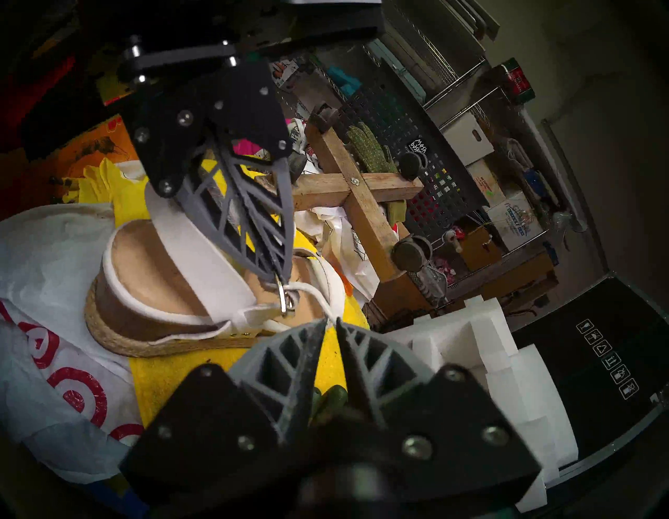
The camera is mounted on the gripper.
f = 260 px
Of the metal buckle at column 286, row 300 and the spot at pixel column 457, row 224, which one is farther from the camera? The spot at pixel column 457, row 224
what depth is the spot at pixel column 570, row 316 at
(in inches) 40.6 inches
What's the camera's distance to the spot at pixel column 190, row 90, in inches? 2.8 inches
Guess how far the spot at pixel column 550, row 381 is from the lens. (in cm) 77.2 centimeters
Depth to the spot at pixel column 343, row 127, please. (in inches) 28.0 inches
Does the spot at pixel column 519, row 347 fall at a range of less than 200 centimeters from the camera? Yes
